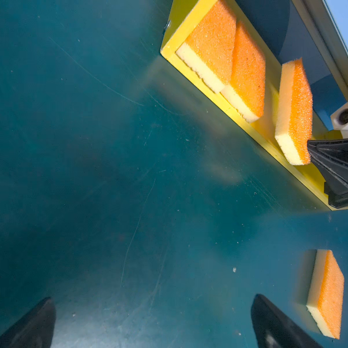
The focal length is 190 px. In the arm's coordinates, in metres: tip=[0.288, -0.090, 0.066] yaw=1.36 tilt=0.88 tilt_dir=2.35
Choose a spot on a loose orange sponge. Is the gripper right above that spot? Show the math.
Loose orange sponge: at (327, 295)
Spot straight below the gripper: (106, 280)
Error right in the picture ~ 0.363 m
Error up in the picture ~ -0.054 m
Picture right, in the arm's axes = (cos(yaw), sin(yaw)) = (cos(1.36), sin(1.36)) = (0.209, 0.978)
Picture up, in the arm's axes = (-sin(yaw), cos(yaw)) = (-0.978, 0.209)
Move = error right * picture right + error up * picture up = 0.363 * (0.209, 0.978) + (-0.054) * (-0.978, 0.209) = (0.129, 0.344) m
New position = tip + move = (0.288, -0.090) + (0.129, 0.344) = (0.417, 0.254) m
Distance to move = sqrt(0.129**2 + 0.344**2) = 0.367 m
Lined up (within 0.02 m)? 0.367 >= 0.02, so no
